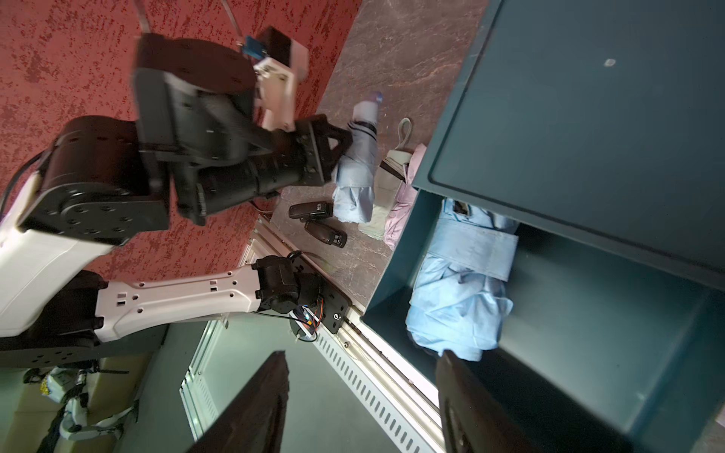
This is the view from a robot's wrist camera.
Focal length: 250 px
The left/right gap between the gripper fingers and the light blue umbrella near (355, 172) measures 0.6 centimetres to the left.
Taken left-right from the claw, the stowed blue umbrella near (459, 299) is located 7.4 centimetres to the right.
The approach-axis offset between the TCP and the light blue umbrella near (355, 172) is 26.3 centimetres.
